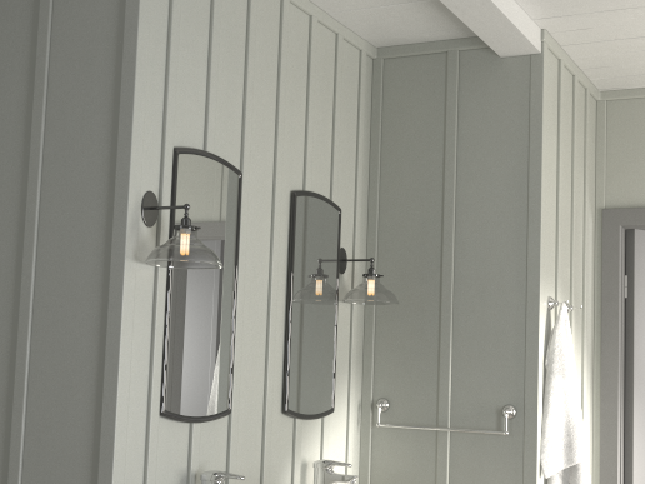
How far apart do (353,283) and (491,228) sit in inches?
24.3

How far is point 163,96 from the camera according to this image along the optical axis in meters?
3.42

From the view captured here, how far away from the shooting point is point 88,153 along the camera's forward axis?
3330 millimetres

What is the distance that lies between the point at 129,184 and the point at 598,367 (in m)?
2.92

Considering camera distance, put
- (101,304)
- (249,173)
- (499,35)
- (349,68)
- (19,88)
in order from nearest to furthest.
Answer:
1. (101,304)
2. (19,88)
3. (249,173)
4. (499,35)
5. (349,68)

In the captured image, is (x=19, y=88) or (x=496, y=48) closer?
(x=19, y=88)

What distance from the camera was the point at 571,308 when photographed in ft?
15.8

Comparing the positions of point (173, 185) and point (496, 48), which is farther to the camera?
point (496, 48)

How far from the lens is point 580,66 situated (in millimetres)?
5108

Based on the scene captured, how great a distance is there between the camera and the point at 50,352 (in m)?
3.30

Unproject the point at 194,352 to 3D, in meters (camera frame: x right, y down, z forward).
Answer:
(-0.41, 0.35, 3.52)

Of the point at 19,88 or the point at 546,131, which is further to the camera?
the point at 546,131

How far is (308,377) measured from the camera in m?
4.24

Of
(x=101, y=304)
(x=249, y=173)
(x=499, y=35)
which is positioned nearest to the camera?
(x=101, y=304)

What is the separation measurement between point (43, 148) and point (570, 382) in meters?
2.32

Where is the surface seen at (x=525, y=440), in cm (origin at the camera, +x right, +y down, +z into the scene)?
(80, 79, 441)

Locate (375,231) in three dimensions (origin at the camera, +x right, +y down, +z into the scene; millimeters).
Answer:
(229, -43, 4803)

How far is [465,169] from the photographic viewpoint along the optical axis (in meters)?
4.68

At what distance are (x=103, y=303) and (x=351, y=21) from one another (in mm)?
1879

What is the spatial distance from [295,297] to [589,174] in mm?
1885

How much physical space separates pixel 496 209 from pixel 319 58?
3.15ft

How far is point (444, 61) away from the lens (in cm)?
478

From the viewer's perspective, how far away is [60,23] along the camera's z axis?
3442 millimetres
